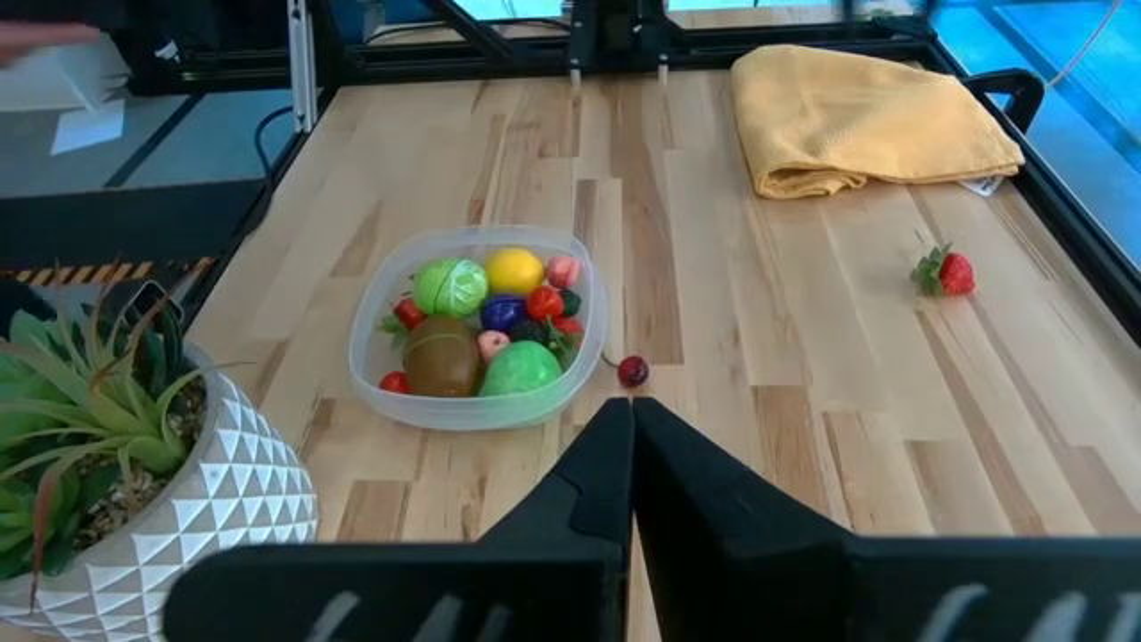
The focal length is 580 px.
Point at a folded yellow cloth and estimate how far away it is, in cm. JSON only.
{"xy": [876, 116], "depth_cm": 53.9}
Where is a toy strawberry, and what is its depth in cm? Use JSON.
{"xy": [947, 270], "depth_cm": 42.8}
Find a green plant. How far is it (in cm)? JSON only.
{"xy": [123, 466], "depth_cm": 22.5}
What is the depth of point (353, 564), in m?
0.034
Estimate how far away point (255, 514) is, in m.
0.285
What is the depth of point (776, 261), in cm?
47.6
